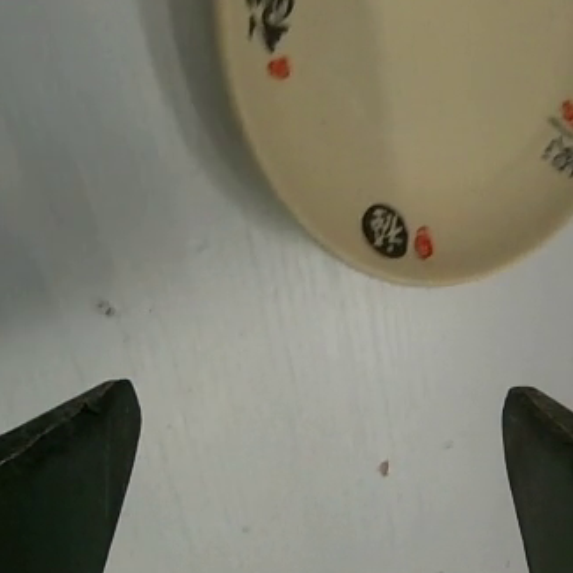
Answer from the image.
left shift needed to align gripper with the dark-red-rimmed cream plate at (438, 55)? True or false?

false

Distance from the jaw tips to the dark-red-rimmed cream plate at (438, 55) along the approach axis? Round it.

Approximately 0.10 m.

